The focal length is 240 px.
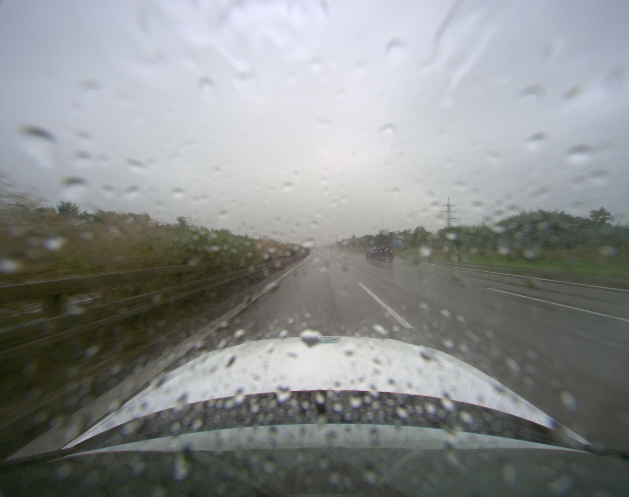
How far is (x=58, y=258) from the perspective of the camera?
3089 mm

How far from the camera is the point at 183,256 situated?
6.04 meters

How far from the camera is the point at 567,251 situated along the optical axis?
55.4ft

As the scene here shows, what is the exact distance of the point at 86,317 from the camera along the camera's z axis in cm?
317

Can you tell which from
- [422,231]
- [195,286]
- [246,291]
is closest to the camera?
[195,286]

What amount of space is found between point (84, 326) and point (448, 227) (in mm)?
40617

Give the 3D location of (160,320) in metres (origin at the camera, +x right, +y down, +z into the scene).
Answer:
(-3.17, 1.44, 4.70)

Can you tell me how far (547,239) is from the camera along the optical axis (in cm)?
1896

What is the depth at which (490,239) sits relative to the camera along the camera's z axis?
26.8 meters

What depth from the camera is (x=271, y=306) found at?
6.40 meters

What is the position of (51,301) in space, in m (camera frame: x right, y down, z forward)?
(-3.98, 0.79, 3.50)

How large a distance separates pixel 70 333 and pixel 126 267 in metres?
1.67

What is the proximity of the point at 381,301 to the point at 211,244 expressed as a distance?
5.15 m

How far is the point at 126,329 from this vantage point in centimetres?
404

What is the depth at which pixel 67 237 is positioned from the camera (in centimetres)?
356

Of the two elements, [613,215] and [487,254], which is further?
[487,254]

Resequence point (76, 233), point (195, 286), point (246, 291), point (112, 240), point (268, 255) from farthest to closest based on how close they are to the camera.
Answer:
point (268, 255)
point (246, 291)
point (195, 286)
point (112, 240)
point (76, 233)

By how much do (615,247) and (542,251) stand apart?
3.94 meters

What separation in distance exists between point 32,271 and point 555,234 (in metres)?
27.8

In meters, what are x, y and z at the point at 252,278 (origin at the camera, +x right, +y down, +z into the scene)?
(-3.06, 1.44, 10.77)

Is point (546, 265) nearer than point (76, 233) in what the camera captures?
No

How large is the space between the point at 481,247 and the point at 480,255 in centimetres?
273

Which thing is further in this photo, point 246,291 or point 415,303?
point 246,291
